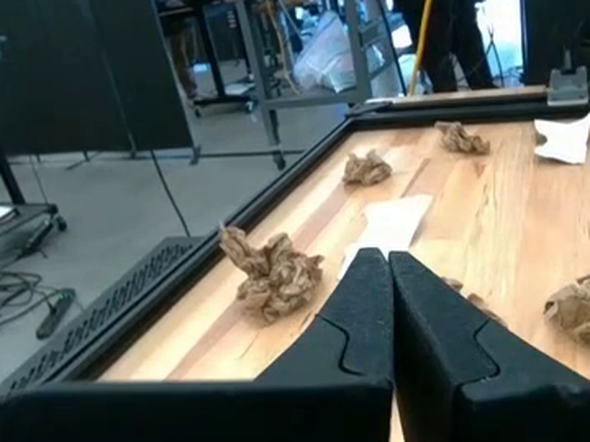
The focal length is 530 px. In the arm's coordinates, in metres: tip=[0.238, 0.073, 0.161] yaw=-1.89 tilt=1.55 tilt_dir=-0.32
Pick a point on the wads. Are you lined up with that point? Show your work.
Wads: pixel (274, 277)
Spot straight below the gripper: below the picture
Offset right in the picture ≈ -0.098 m
Offset up in the picture ≈ 0.275 m
Picture right, in the arm's axes = (cos(yaw), sin(yaw)) = (cos(-1.89), sin(-1.89)) = (-0.314, -0.949)
Picture up, in the arm's axes = (-sin(yaw), cos(yaw)) = (0.949, -0.314)
Move = offset right * picture right + offset up * picture up = -0.098 * (-0.314, -0.949) + 0.275 * (0.949, -0.314) = (0.292, 0.007) m
New position = tip + move = (0.238, 0.073) + (0.292, 0.007) = (0.530, 0.080) m
Length of the move = sqrt(0.292^2 + 0.007^2) = 0.292 m
Lined up (within 0.02 m)? 0.292 >= 0.02, so no
